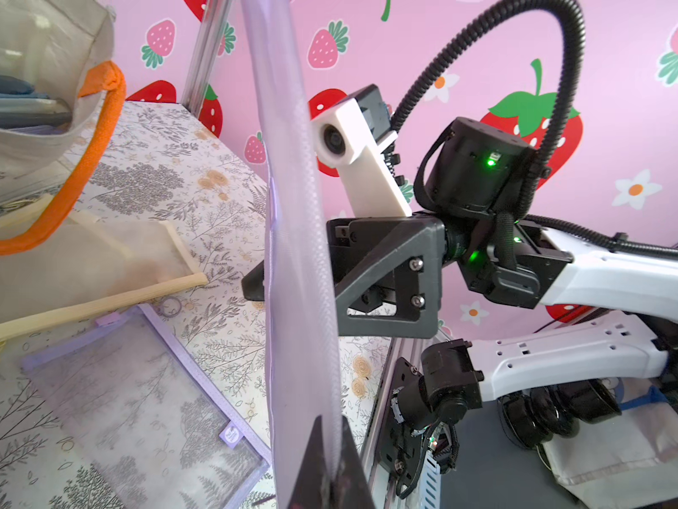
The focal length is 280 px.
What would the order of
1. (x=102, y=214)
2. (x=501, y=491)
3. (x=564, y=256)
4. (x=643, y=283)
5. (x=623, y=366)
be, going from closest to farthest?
1. (x=564, y=256)
2. (x=643, y=283)
3. (x=623, y=366)
4. (x=102, y=214)
5. (x=501, y=491)

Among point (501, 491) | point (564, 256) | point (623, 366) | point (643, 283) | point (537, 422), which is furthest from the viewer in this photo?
point (537, 422)

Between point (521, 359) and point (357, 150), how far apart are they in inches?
13.74

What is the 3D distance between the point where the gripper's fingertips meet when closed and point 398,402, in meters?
0.385

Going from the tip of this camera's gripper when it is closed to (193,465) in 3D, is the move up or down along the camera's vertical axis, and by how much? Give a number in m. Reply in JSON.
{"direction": "down", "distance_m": 0.138}

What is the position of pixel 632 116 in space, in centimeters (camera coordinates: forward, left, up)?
(45.4, -45.4, 19.9)

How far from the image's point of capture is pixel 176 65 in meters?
0.650

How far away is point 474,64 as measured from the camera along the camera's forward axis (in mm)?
506

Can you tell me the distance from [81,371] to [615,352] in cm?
57.2

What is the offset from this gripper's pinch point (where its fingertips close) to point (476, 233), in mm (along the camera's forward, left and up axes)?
(116, -101, 68)

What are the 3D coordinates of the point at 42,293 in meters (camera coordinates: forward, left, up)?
(0.288, 0.308, -0.038)

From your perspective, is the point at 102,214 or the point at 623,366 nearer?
the point at 623,366

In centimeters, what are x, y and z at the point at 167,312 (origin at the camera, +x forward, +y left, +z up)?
(34.9, 21.4, -6.8)

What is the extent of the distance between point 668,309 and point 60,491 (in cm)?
54.7

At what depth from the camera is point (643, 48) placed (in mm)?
427

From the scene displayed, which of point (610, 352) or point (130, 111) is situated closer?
point (610, 352)

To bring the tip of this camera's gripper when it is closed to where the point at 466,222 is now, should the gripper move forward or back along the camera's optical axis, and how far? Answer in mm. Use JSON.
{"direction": "forward", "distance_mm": 116}

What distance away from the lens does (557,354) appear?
1.149ft

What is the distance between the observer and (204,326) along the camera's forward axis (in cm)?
36.5

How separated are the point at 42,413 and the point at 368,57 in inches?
26.11

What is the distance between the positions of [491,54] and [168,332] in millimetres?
631

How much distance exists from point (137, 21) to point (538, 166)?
0.712m

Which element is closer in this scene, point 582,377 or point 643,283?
point 643,283

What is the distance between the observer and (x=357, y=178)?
182 mm

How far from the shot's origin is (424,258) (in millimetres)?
155

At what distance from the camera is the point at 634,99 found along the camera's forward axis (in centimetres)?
44.8

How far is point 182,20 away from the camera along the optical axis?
599mm
